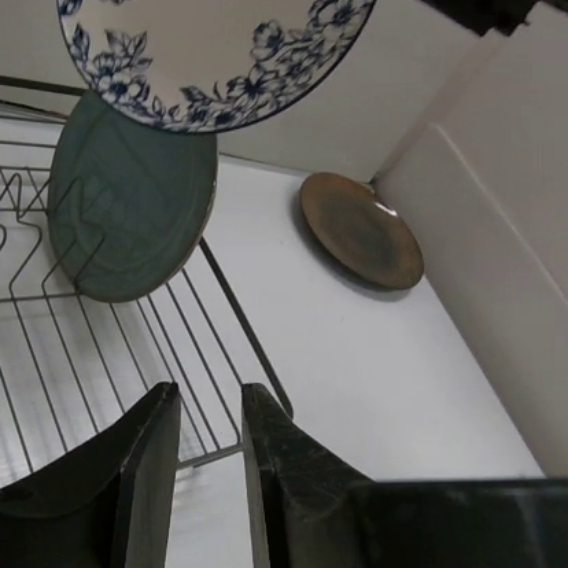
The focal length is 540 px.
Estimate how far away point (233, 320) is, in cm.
62.8
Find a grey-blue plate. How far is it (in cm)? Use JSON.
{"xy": [132, 188], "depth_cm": 46.9}
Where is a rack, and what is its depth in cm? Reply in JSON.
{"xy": [40, 365], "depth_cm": 47.7}
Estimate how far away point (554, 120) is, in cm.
78.1
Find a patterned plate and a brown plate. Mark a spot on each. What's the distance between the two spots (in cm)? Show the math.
Patterned plate: at (184, 63), depth ~ 33.8 cm
Brown plate: at (364, 235), depth ~ 86.9 cm
Gap across the image ~ 24.8 cm
Depth gap = 86.9 - 33.8 = 53.1 cm
Straight-line distance = sqrt(gap across the image**2 + depth gap**2) = sqrt(24.8**2 + 53.1**2) = 58.6 cm
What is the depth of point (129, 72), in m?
0.342
